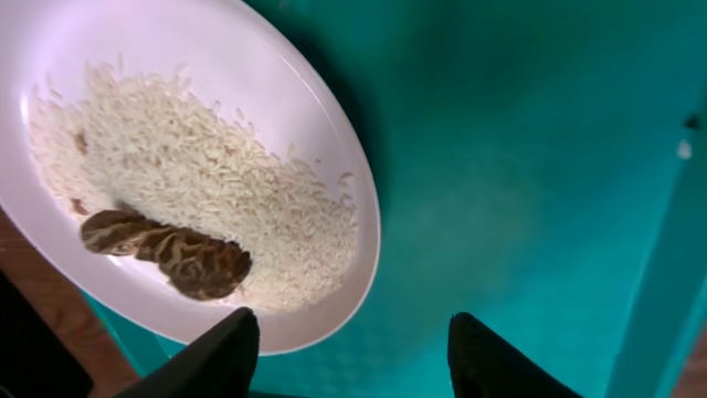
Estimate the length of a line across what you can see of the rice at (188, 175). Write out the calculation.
Actual size ~ 14.0 cm
Opposite edges: (66, 105), (346, 266)
Size in pixels = sqrt((346 - 66)**2 + (266 - 105)**2) = 323 px
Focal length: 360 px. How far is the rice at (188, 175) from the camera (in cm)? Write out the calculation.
Depth = focal length * actual size / size in pixels = 360 * 14.0 / 323 = 15.6 cm
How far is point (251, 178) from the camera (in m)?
0.148
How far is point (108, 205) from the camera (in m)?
0.170
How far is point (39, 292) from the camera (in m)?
0.262
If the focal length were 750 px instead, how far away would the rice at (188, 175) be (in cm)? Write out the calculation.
Depth = focal length * actual size / size in pixels = 750 * 14.0 / 323 = 32.5 cm
